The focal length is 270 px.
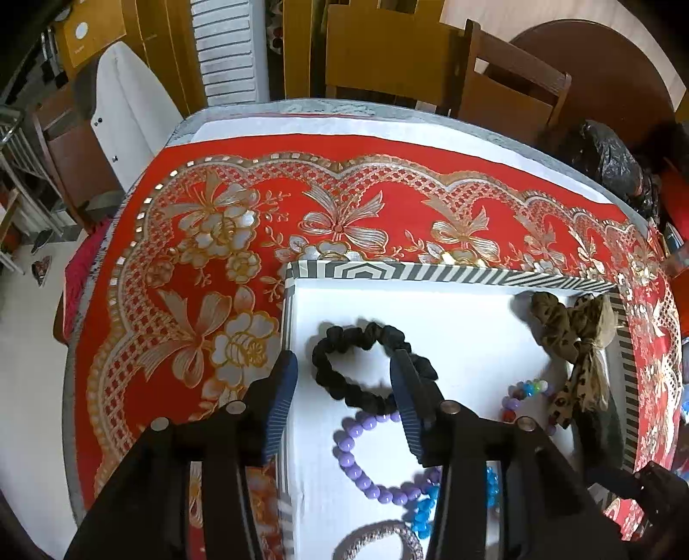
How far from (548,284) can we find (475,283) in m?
0.077

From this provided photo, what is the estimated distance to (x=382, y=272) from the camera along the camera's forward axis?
15.9cm

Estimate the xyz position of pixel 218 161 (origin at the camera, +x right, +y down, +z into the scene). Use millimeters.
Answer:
(-133, -134, 230)

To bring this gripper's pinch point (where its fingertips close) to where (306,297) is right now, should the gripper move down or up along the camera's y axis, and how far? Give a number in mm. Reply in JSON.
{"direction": "up", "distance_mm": 29}

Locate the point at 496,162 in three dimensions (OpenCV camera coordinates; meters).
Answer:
(0.199, -0.166, 0.277)

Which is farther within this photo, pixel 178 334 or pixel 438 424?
pixel 178 334

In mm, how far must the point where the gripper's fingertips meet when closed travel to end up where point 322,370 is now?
26

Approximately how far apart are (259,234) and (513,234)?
238 millimetres

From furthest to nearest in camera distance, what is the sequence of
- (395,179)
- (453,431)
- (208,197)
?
(395,179) > (208,197) > (453,431)

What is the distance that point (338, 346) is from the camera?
0.157 metres

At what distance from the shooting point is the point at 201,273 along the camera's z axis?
6.99 inches

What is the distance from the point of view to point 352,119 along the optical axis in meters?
0.279

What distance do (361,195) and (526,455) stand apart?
217mm

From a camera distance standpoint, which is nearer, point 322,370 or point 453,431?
point 453,431

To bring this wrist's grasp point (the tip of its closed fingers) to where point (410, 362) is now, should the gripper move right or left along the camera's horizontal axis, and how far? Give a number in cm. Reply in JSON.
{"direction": "right", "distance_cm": 2.8}

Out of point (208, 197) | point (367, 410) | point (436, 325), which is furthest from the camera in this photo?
point (208, 197)

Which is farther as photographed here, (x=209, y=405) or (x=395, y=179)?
(x=395, y=179)

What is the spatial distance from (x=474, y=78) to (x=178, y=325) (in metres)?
0.777

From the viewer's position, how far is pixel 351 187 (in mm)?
224

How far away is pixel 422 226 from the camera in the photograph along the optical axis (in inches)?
8.40

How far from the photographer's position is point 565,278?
163mm

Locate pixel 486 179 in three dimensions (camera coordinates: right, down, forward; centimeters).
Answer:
(16.3, -12.6, 25.6)

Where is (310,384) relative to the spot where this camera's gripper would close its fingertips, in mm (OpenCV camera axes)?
(-21, 23, 20)

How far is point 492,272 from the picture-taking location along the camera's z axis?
15.9 cm

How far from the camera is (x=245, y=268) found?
0.599 ft

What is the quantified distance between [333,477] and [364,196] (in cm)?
21.4

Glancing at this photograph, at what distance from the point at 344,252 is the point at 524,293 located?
153 millimetres
